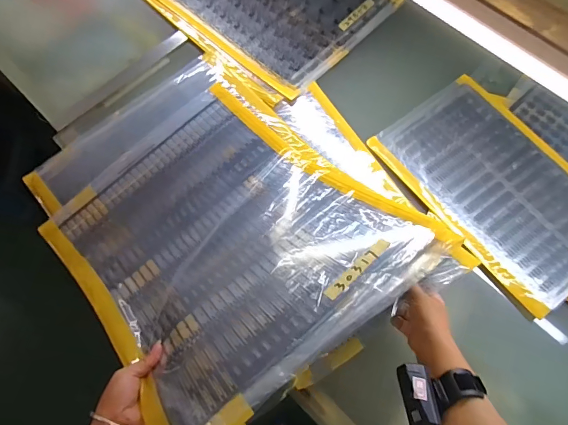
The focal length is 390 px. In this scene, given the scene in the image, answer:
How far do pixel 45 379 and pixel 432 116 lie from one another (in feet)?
4.881

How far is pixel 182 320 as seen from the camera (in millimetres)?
537

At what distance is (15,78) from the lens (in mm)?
876

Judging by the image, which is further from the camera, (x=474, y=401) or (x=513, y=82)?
(x=513, y=82)

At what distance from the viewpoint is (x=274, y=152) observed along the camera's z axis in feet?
2.404

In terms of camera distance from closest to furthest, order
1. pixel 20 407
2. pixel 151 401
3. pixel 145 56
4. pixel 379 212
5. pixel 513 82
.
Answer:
1. pixel 151 401
2. pixel 379 212
3. pixel 513 82
4. pixel 145 56
5. pixel 20 407

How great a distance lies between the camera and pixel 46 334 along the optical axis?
1383 mm

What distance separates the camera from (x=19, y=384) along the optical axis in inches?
53.03

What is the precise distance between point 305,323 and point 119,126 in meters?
0.582

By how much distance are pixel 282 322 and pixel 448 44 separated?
683 mm

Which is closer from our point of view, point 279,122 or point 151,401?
point 151,401

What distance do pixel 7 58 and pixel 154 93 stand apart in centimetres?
35.3

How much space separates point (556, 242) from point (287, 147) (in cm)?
50.3

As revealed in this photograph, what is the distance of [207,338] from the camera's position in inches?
19.28

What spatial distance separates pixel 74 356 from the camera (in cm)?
142.2

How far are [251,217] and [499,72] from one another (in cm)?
57.8

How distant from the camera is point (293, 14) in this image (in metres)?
0.875

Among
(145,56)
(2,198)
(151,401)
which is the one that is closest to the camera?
(151,401)

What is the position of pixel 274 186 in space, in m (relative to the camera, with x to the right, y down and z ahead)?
(-0.015, -0.045, 0.693)

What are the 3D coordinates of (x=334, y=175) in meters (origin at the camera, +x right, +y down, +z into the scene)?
(0.087, -0.062, 0.658)

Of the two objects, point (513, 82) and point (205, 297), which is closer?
point (205, 297)

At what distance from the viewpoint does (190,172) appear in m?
0.736

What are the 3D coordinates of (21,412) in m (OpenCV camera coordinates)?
(-0.875, 0.674, 1.329)
